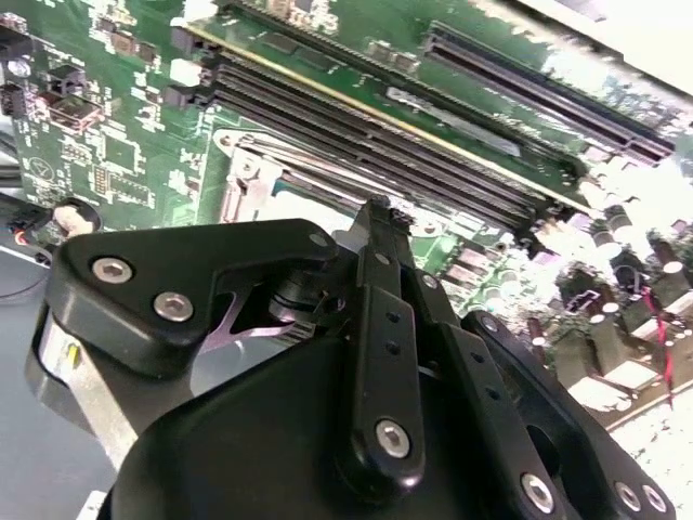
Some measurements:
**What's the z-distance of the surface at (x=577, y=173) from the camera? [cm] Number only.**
14.6

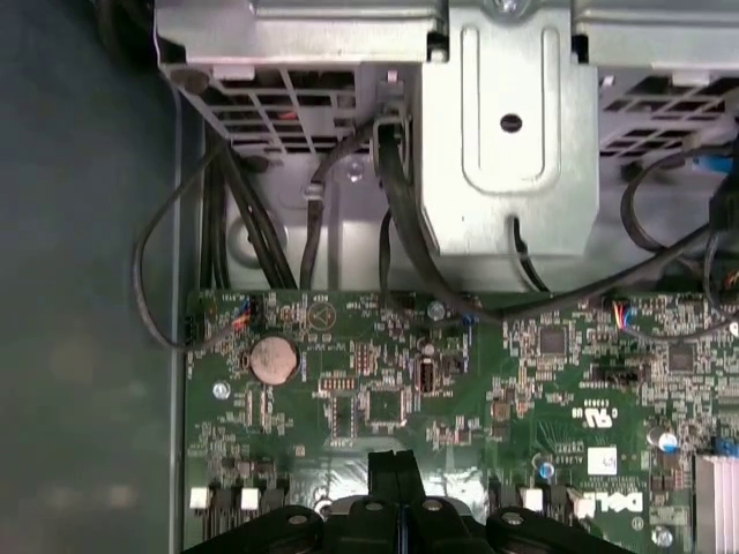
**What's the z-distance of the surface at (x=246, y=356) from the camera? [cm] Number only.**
19.6

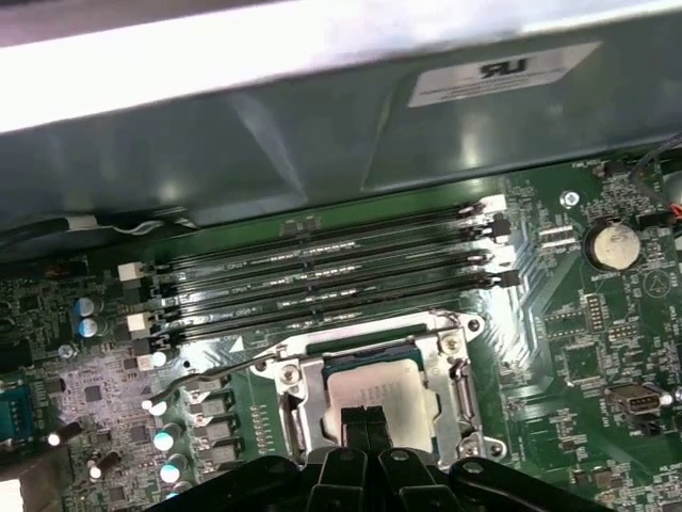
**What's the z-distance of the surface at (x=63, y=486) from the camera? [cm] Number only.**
17.8

